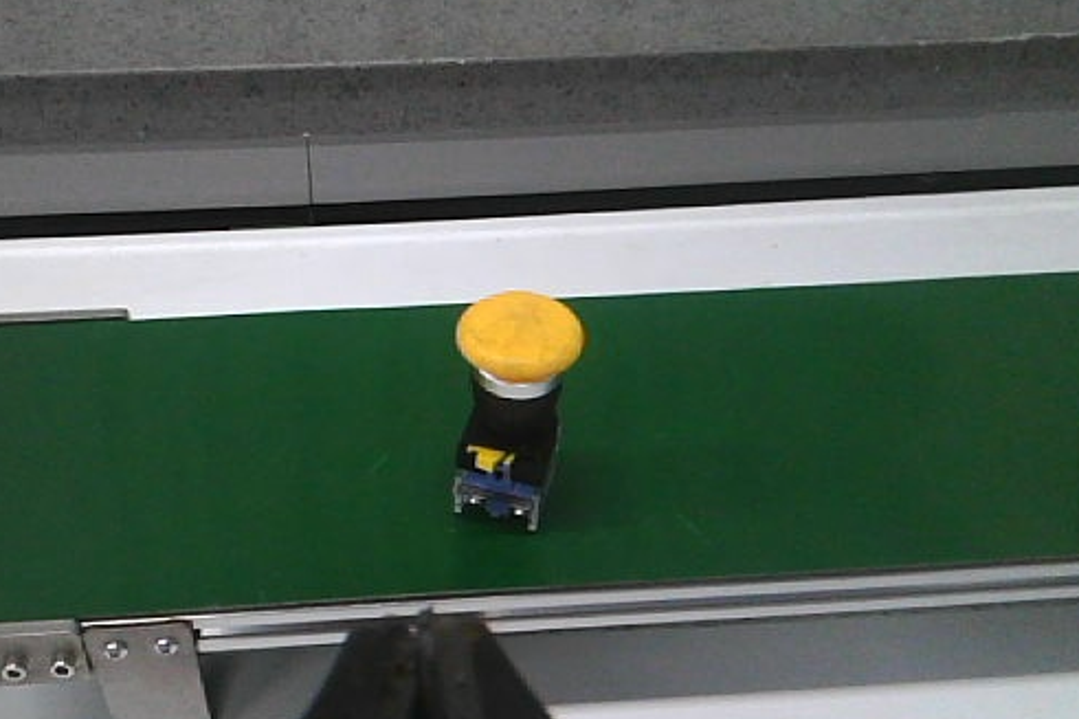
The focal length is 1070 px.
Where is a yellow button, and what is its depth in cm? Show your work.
Position in the image: (524, 337)
Opposite edges: (458, 336), (583, 336)
Size in pixels = 583 − 458 = 125 px
Real size ≈ 3.8 cm
Distance = focal length × real size / size in pixels = 1070 × 3.8 / 125 = 32.5 cm
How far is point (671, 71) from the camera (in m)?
0.55
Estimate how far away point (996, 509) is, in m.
0.37
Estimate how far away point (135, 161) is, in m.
0.58
